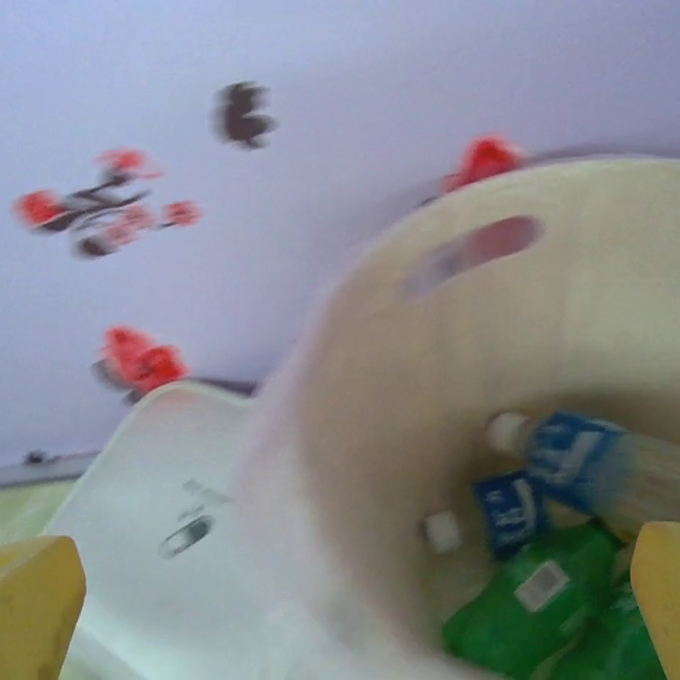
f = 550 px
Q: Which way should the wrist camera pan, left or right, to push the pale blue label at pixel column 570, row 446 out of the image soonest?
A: left
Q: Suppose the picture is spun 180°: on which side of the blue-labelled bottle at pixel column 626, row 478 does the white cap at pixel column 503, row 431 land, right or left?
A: right
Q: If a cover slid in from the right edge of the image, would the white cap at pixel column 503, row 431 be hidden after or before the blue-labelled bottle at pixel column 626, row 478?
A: after
